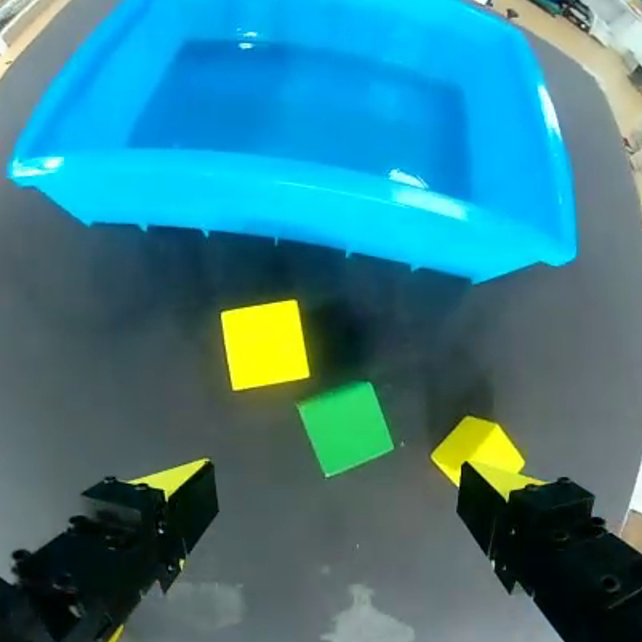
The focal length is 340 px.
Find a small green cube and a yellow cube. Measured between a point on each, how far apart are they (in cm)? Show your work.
Small green cube: pixel (345, 423), depth ≈ 12.6 cm
Yellow cube: pixel (263, 335), depth ≈ 12.2 cm
Offset across the image ≈ 4.5 cm
Depth offset = 12.6 − 12.2 = 0.4 cm
Distance = √(offset across the image² + depth offset²) = √(4.5² + 0.4²) = 4.5 cm
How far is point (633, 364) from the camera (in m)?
0.195
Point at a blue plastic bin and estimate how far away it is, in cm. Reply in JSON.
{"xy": [365, 114], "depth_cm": 16.2}
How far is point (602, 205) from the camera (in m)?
0.199
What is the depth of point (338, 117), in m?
0.160
